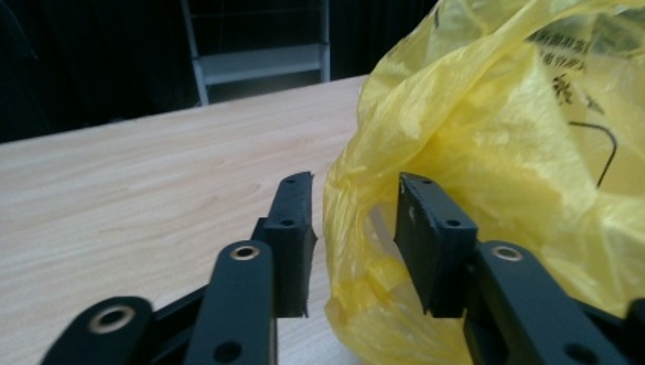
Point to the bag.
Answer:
[495, 137]

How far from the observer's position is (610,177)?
0.511 ft

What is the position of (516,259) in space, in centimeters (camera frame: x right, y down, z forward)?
(3.9, 1.5, 6.6)

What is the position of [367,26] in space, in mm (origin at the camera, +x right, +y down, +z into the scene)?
(293, -1044, 2187)

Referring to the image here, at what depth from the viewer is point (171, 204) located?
0.306 metres

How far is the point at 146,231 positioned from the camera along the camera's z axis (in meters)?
0.277

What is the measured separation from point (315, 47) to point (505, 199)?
2.042m

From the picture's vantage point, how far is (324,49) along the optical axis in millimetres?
1925

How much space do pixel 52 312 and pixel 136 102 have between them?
192.9cm

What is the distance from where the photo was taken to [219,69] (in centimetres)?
176.7

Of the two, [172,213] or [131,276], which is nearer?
[131,276]

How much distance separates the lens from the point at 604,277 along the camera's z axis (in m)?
0.088

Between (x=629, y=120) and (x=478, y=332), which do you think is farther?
(x=629, y=120)

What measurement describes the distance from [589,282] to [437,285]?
4.9 cm

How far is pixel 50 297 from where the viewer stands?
0.734ft

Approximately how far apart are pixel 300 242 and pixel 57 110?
170.3cm

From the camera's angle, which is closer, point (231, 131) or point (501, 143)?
point (501, 143)

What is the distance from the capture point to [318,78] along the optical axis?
215.3 cm
